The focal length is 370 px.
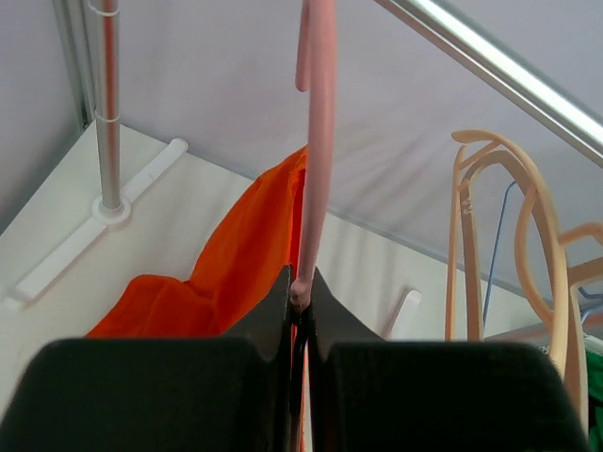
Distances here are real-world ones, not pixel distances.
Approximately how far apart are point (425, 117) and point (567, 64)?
0.17m

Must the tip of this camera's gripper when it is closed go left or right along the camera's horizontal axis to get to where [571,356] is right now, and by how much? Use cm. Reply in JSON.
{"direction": "right", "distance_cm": 18.0}

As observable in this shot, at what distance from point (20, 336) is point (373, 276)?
57.5 centimetres

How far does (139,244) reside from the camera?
593 mm

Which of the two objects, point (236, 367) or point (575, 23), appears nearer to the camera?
point (236, 367)

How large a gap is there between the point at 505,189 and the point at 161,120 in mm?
617

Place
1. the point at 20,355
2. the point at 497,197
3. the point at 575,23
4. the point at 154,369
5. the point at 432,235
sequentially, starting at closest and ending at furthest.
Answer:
the point at 154,369 < the point at 575,23 < the point at 20,355 < the point at 497,197 < the point at 432,235

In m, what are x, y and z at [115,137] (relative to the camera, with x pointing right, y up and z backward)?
(-0.217, 0.104, -0.419)

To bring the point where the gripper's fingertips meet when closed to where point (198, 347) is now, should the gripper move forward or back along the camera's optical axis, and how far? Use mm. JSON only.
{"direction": "back", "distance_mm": 115}

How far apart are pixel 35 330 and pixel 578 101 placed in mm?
624

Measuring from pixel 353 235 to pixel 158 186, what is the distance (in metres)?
0.39

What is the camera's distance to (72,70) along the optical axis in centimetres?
57.3

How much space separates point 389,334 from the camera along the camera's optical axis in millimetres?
671

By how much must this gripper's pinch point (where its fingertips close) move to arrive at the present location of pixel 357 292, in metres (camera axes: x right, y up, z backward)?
(0.103, -0.104, -0.557)

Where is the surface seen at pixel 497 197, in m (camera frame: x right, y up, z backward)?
(0.341, 0.056, -0.645)

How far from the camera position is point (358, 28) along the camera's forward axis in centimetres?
45.3

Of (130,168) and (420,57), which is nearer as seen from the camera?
(420,57)

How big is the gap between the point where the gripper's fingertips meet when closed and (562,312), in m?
0.22

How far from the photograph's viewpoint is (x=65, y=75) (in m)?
0.57

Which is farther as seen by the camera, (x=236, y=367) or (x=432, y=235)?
(x=432, y=235)

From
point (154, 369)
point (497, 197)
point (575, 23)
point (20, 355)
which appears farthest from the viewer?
point (497, 197)

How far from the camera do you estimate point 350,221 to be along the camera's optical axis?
77.8 cm

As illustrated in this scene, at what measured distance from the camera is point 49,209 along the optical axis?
1.857ft

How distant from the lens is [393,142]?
1.942 ft

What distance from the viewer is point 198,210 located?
0.66m

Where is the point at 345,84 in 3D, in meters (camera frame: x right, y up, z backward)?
(0.058, 0.205, -0.521)

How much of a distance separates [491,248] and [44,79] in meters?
0.85
